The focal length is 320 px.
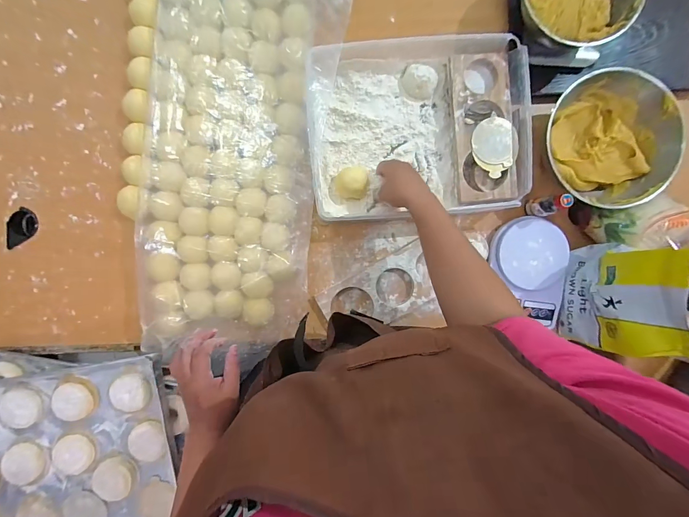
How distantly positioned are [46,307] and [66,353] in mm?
92

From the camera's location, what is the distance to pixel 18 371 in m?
0.55

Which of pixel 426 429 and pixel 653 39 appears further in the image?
pixel 653 39

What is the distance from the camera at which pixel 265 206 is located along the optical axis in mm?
554

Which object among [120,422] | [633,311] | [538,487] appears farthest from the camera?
[120,422]

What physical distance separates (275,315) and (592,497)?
18.47 inches

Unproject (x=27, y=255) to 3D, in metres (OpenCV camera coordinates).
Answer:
(-0.582, -0.005, 0.578)

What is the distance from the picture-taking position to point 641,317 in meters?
0.45

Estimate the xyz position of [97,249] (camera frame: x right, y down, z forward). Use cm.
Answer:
(-44.8, -1.7, 57.3)

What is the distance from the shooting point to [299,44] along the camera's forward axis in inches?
21.33

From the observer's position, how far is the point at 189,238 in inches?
21.68

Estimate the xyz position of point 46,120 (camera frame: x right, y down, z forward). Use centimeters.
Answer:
(-54.7, -25.5, 58.0)

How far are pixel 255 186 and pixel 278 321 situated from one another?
239 mm

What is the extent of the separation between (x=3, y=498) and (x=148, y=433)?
11.25 inches

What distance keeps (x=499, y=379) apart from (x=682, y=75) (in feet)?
2.67

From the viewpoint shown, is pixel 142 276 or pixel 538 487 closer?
pixel 538 487

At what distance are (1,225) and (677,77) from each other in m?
1.32

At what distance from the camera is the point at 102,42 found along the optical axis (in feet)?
1.91

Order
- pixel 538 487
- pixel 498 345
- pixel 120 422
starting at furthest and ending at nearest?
pixel 120 422 → pixel 498 345 → pixel 538 487

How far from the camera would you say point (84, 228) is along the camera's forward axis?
574mm

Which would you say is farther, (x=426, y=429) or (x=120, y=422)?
(x=120, y=422)

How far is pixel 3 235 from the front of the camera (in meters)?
0.58

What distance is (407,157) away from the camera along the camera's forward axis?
0.58 meters
